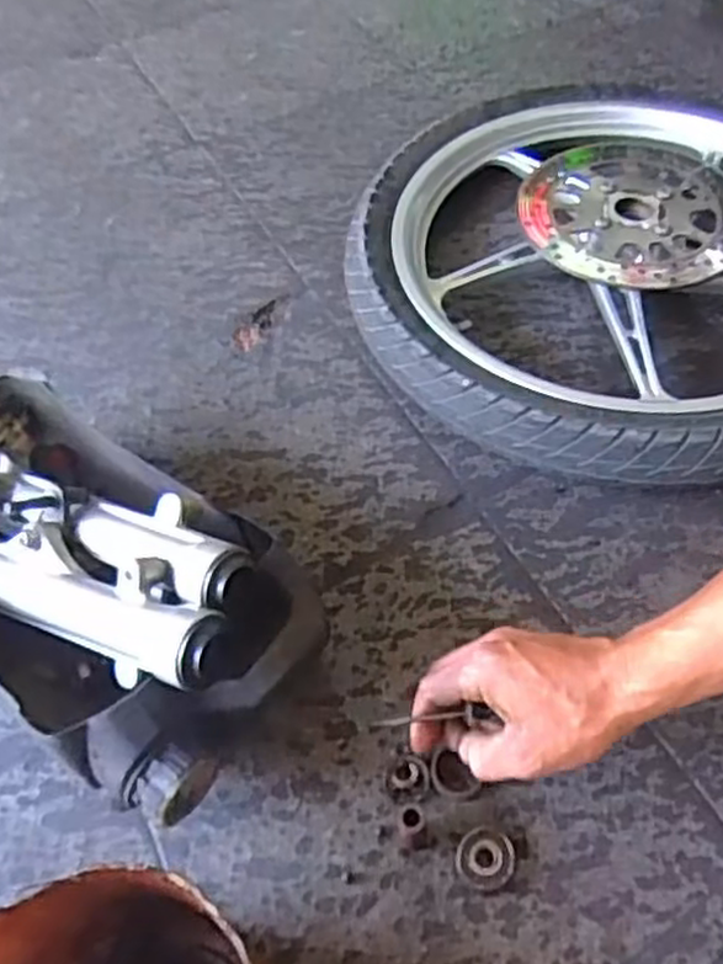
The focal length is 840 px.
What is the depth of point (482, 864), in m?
0.498
